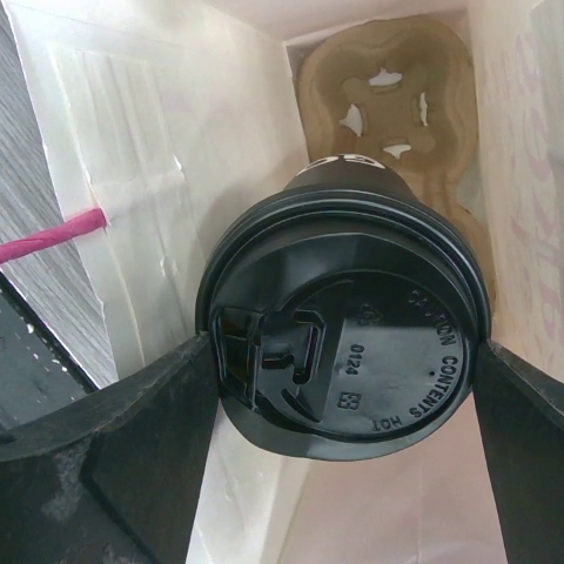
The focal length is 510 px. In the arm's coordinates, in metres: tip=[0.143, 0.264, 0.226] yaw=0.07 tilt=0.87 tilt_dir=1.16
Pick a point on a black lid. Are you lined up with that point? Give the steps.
Black lid: pixel (343, 316)
Going straight down, the gripper lands at: (346, 349)
Gap right in the picture ≈ -0.006 m
Gap up in the picture ≈ 0.012 m
Picture right, in the arm's axes = (cos(yaw), sin(yaw)) = (cos(0.07), sin(0.07)) = (0.998, 0.070)
Picture up, in the arm's axes = (-sin(yaw), cos(yaw)) = (-0.070, 0.998)
Move = gap right × picture right + gap up × picture up = -0.006 × (0.998, 0.070) + 0.012 × (-0.070, 0.998) = (-0.007, 0.012) m
New position = tip + move = (0.143, 0.264) + (-0.007, 0.012) = (0.136, 0.276) m
Distance to move = √((-0.007)² + 0.012²) = 0.014 m
Lined up (within 0.02 m)? 0.014 < 0.02, so yes
